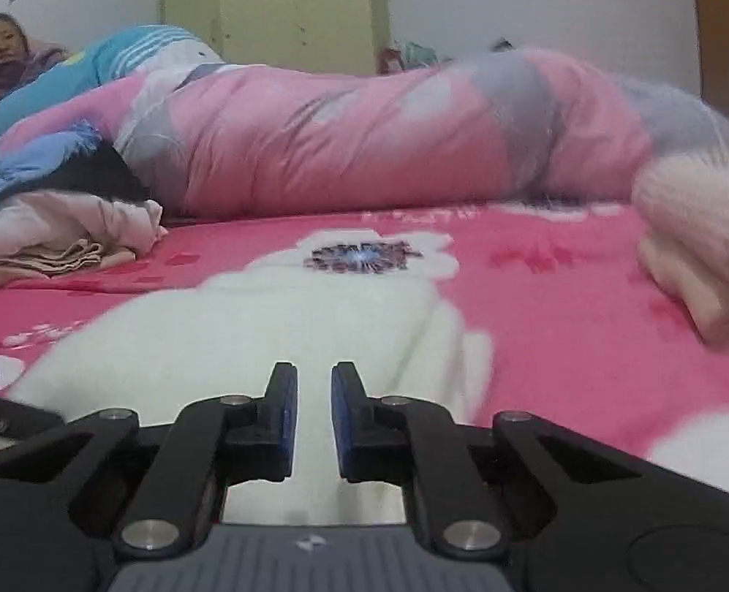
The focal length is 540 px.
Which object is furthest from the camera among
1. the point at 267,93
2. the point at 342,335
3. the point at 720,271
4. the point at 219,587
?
the point at 267,93

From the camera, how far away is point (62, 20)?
1674 mm

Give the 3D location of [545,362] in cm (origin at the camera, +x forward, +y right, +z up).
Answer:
(36.3, 12.5, -4.7)

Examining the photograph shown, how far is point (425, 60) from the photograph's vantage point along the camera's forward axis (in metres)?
2.325

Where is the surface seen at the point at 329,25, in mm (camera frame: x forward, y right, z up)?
(2148, -134, 1152)

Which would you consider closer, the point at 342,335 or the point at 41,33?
the point at 342,335

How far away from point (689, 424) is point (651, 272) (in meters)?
0.290

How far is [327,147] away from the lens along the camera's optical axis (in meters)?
0.803

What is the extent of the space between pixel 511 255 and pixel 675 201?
21.8 centimetres

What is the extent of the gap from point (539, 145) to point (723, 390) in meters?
0.633

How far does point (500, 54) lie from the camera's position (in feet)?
2.849

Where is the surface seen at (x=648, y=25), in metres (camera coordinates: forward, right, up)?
(2.125, 1.384, 1.233)

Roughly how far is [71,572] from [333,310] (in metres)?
0.272

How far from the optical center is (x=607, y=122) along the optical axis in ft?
2.752

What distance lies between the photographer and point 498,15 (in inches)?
90.30

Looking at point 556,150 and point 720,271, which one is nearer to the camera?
point 720,271

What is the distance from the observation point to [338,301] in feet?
1.095

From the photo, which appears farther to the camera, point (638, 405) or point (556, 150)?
point (556, 150)

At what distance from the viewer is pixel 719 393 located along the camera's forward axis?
28.6 centimetres

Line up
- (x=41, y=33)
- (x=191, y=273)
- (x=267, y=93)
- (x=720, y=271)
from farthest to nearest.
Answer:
(x=41, y=33) → (x=267, y=93) → (x=191, y=273) → (x=720, y=271)

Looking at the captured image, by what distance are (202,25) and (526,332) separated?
233.5 cm

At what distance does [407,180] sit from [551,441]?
765 mm

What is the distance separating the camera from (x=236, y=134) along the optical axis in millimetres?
794
